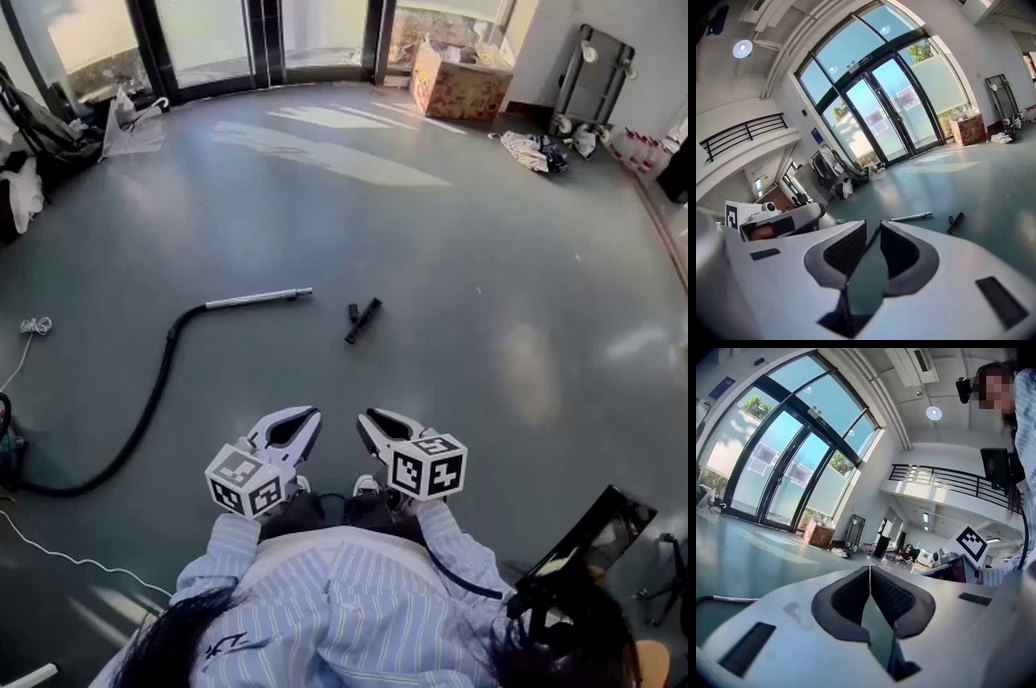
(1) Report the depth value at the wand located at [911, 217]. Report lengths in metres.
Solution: 1.03
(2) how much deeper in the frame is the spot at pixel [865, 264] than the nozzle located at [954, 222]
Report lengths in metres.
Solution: 0.17
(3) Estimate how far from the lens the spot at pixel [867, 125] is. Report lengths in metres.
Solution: 2.48
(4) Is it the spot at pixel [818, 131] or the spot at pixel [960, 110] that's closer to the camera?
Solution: spot at pixel [960, 110]
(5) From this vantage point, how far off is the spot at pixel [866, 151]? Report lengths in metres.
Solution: 2.89
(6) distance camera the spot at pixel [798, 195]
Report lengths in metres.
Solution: 3.77
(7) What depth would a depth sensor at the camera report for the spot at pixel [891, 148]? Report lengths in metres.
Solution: 2.56
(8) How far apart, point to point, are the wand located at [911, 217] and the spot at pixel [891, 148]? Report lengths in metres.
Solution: 1.89
